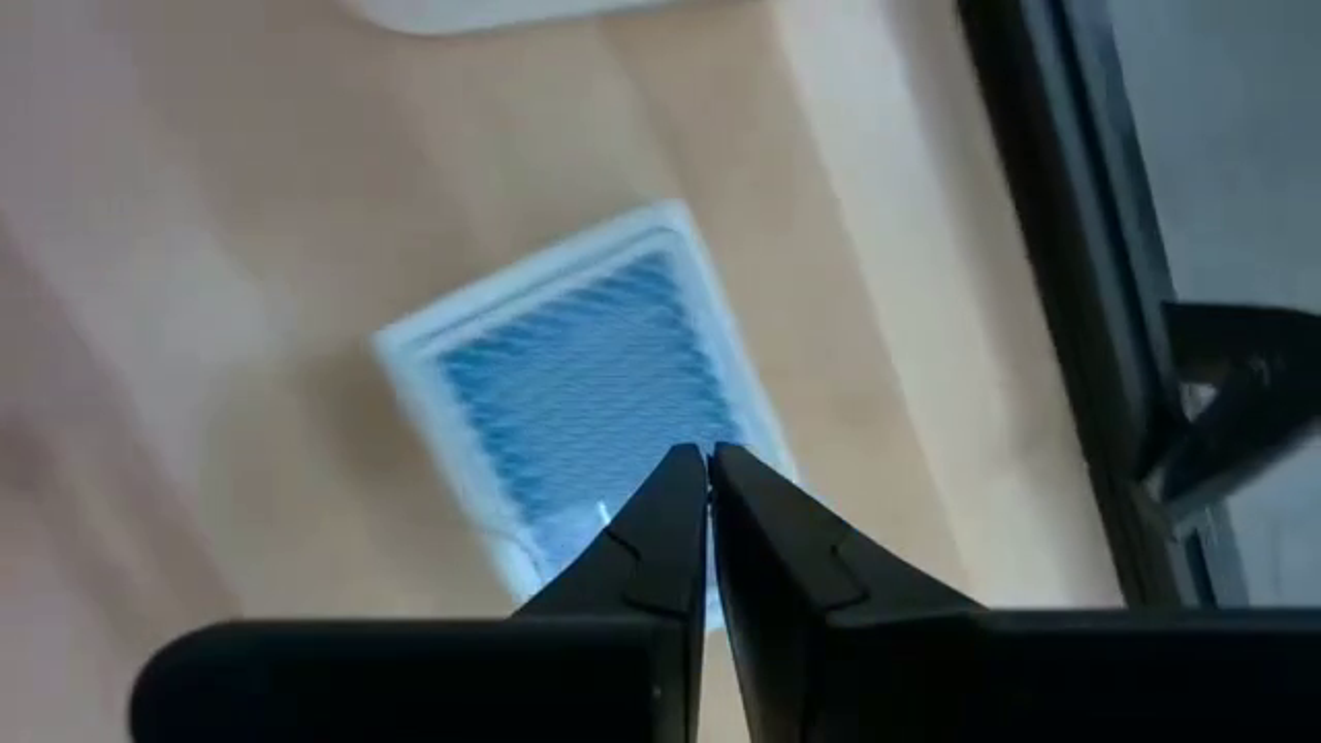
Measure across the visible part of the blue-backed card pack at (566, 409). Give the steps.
Actual size ~ 7.8 cm
Edge pixels: (441, 467), (735, 332)
Apparent size = sqrt((735 - 441)**2 + (467 - 332)**2) = 324 px
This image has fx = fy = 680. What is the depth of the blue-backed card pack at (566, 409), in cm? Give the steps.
Depth = focal length * actual size / apparent size = 680 * 7.8 / 324 = 16.4 cm
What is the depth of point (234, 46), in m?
0.134
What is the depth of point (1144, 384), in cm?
19.8
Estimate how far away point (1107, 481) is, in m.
0.206
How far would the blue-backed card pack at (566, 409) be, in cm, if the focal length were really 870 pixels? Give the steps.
Depth = focal length * actual size / apparent size = 870 * 7.8 / 324 = 20.9 cm
